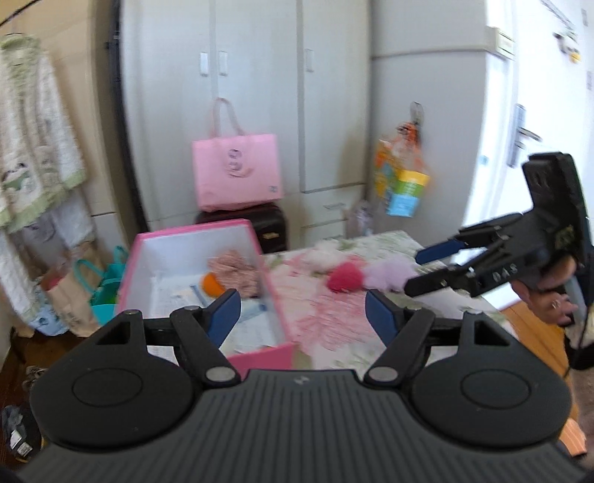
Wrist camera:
**Question:** I need the width of the fuzzy pink pom-pom at x=347, y=277. Roughly is fine. Reply in plain English.
**Answer:** Approximately 6 centimeters.

**Question:** Give me the direct distance from the pink bag at x=236, y=171 to the floral bedsheet at x=330, y=329. Roughly is fine. Reply in plain English.
**Answer:** 73 centimeters

**Question:** Estimate the distance that separates the black suitcase at x=267, y=219 and the pink box at x=174, y=255. Roughly is fine. Reply in plain English.
**Answer:** Approximately 57 centimeters.

**Question:** Tell me the distance between the camera and the black suitcase at x=267, y=219. Roughly is fine. Reply in plain English.
**Answer:** Around 102 centimeters.

**Question:** Could you check which is nearer to the camera, the floral bedsheet at x=330, y=329 or the pink bag at x=236, y=171? Reply in plain English.
**Answer:** The floral bedsheet, by the look of it.

